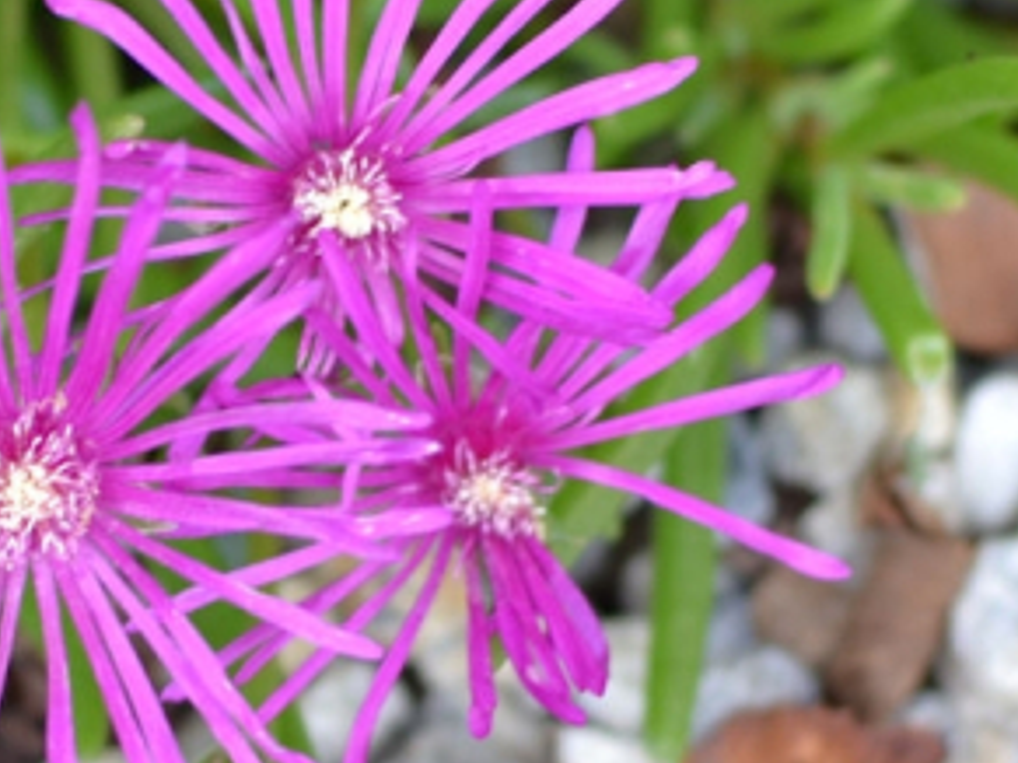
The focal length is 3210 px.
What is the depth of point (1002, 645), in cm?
24.9
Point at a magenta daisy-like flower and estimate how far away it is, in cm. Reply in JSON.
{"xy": [26, 495], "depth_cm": 19.4}
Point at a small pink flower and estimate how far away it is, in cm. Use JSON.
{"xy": [505, 467], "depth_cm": 19.9}
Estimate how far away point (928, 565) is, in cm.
25.3
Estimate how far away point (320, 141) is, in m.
0.201
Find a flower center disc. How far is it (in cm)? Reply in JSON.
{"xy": [26, 488], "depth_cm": 19.5}
